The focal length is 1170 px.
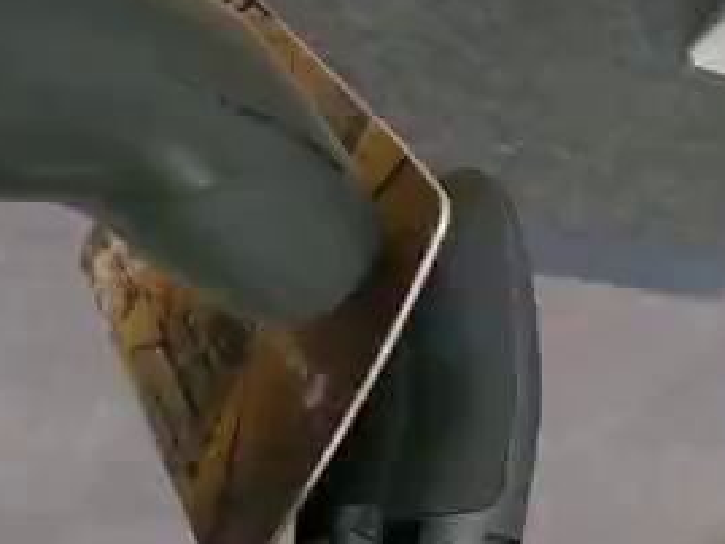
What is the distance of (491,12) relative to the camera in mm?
1236

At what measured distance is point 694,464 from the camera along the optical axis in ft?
7.574

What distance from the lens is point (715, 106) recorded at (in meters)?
1.408

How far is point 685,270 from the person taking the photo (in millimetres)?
1705

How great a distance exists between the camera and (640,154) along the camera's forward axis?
1468 millimetres

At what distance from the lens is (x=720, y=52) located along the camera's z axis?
126.8cm

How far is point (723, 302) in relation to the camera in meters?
1.838

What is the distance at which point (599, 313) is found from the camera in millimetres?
1811
